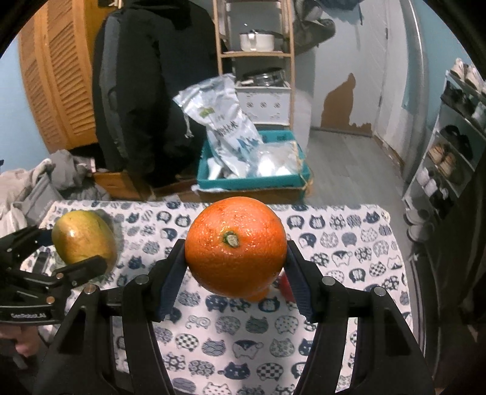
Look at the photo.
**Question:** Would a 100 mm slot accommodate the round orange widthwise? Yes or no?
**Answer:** Yes

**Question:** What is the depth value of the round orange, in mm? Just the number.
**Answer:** 88

